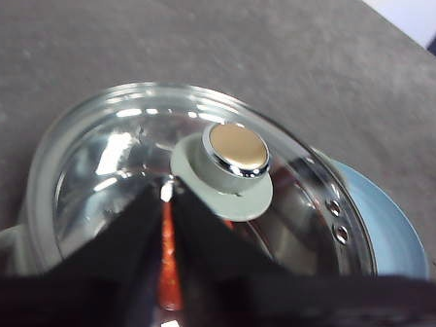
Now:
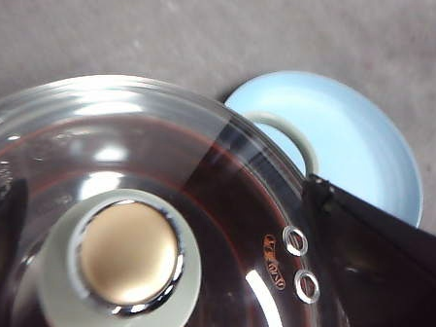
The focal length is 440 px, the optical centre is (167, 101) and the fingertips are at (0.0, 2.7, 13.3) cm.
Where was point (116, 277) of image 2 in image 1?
[231, 153]
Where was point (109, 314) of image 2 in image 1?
[227, 169]
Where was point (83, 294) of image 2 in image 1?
[213, 156]
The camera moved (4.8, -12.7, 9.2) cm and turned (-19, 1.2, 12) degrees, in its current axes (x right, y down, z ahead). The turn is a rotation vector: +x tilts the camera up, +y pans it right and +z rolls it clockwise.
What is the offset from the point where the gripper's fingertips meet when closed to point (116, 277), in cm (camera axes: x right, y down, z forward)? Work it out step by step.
In image 1: (231, 153)
Lens distortion: small
Corrected for the turn = (231, 153) rotated by (19, -1.2, -12) degrees = (217, -7)
Disparity in y = -7 - 277 = -284 px
Pixels from centre = -7 - 101 = -108 px
Depth = (focal length * move down - pixels from centre * move ahead) / disparity = (440 * (-12.7) - (-108) * 9.2) / (-284) = (-5588 - (-993.6)) / (-284) = -4594.4 / (-284) = 16.2 cm
Right of the camera = (x - centre x) * depth / focal length = (116 - 167) * 16.2 / 440 = -1.9 cm
Down from the camera = (y - centre y) * depth / focal length = (277 - 101) * 16.2 / 440 = 6.5 cm
Offset = (right, down, depth) - fingertips = (-1.9, 6.5, 16.2) - (0.0, 2.7, 13.3) = (-1.9, 3.8, 2.9) cm
Between the fingers? no
